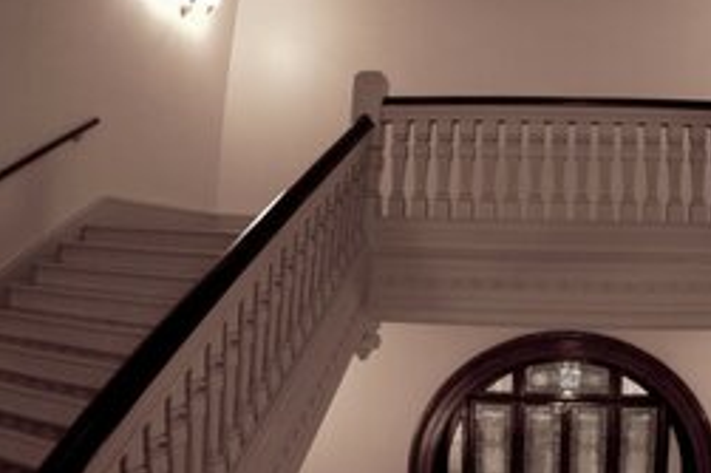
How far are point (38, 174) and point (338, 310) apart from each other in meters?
2.30

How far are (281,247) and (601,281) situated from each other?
69.6 inches

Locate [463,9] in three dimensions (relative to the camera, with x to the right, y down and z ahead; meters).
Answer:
(0.93, -1.95, 6.11)

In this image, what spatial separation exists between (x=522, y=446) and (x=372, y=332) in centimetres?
288

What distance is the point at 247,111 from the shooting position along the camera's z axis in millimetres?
6542

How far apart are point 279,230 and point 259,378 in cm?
53

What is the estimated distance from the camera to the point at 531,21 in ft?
19.7

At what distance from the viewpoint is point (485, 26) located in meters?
6.06

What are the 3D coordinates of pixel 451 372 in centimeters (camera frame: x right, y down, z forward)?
(83, 109, 620)

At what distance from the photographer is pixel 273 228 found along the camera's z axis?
278cm

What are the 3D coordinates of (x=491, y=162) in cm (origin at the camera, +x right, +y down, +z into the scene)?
(73, -40, 385)

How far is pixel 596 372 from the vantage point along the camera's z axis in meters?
6.20

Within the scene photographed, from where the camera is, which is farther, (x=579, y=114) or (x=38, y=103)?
(x=38, y=103)

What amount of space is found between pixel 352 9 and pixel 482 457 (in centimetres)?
395

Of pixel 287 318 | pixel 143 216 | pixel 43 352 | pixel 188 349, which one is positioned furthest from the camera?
pixel 143 216

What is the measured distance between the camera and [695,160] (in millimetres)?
3610

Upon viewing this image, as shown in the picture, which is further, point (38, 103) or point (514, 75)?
point (514, 75)

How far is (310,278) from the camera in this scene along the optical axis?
10.6ft

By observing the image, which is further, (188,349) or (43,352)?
(43,352)

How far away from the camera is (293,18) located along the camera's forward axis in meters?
6.48

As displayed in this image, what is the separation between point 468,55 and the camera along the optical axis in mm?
6085

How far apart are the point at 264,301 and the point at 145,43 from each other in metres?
3.43

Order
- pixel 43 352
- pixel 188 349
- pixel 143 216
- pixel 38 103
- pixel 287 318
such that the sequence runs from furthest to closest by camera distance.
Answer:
pixel 143 216, pixel 38 103, pixel 43 352, pixel 287 318, pixel 188 349
